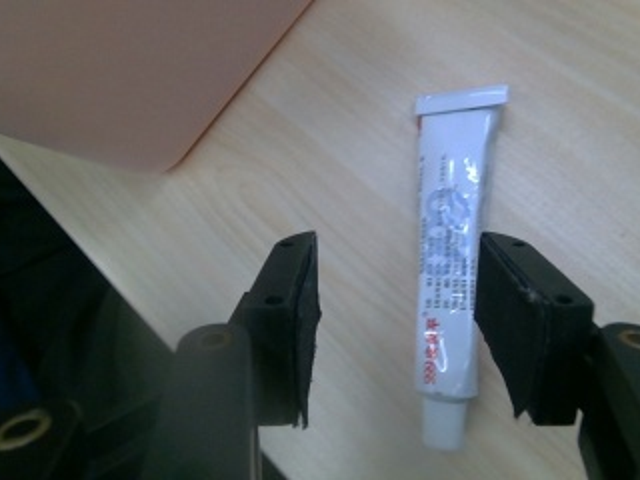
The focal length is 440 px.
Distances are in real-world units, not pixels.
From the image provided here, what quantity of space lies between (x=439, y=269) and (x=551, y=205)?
4.9cm

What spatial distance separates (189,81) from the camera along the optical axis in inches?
6.55

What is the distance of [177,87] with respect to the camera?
0.16 m

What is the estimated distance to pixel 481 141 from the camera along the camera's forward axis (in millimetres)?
151

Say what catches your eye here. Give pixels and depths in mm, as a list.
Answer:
- white tube [451,271]: 147 mm

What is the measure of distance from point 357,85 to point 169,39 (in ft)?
0.23

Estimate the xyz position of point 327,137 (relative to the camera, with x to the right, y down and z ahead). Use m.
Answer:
(0.003, -0.042, 0.179)

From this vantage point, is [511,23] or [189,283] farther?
[189,283]

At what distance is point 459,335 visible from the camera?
0.14 metres

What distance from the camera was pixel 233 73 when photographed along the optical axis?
0.18 m

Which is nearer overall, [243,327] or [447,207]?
[243,327]

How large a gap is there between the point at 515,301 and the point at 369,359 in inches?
3.88

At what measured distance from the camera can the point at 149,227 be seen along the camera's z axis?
0.20 meters

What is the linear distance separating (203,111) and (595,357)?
16.6 centimetres

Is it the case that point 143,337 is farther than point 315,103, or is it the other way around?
point 143,337

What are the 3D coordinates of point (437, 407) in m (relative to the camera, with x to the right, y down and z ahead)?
(0.040, 0.057, 0.145)

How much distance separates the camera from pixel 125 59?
5.52 inches

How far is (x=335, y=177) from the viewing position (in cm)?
17.7
